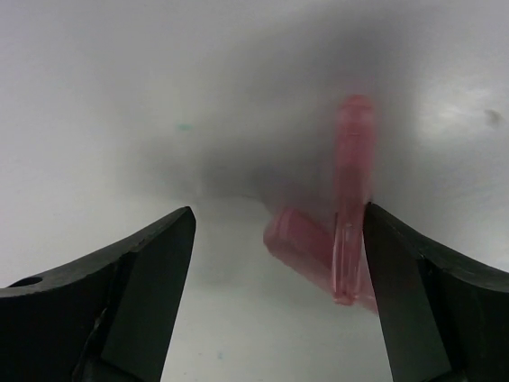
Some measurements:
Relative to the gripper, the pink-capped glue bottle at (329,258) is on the right.
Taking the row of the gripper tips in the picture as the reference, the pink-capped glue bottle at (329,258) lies below it.
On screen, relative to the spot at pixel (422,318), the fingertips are higher.
